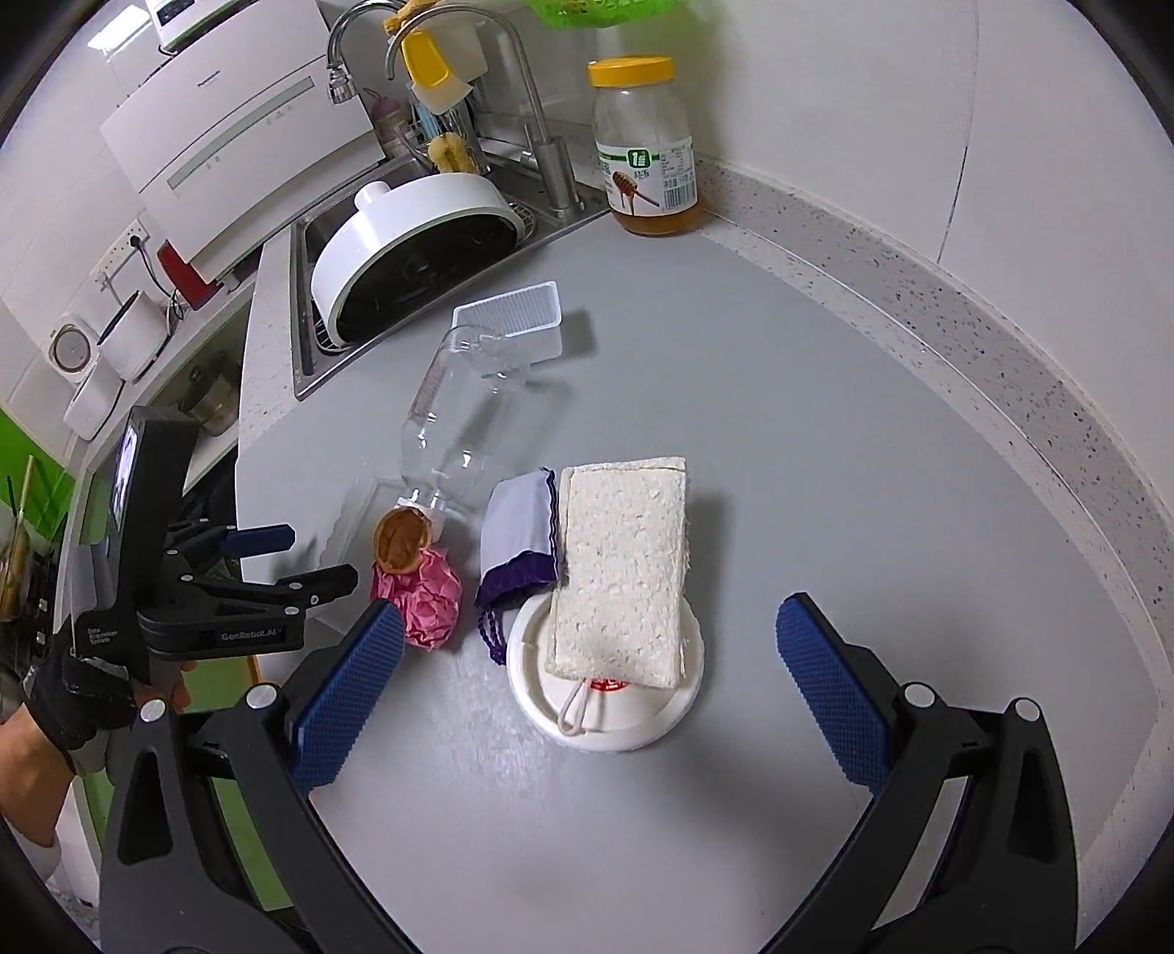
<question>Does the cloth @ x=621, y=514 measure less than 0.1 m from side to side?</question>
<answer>Yes</answer>
